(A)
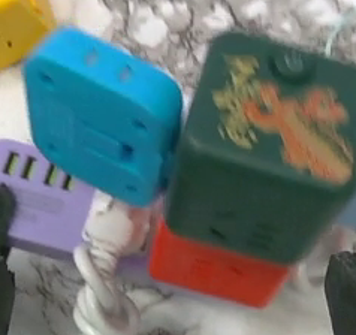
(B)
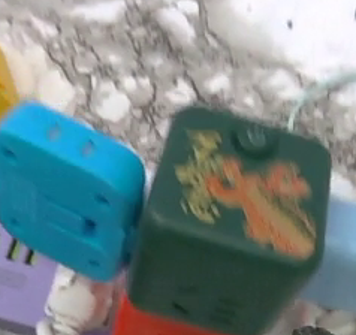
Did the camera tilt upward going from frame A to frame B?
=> yes
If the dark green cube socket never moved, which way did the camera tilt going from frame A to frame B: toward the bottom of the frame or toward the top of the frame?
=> toward the top of the frame
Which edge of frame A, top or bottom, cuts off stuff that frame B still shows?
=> top
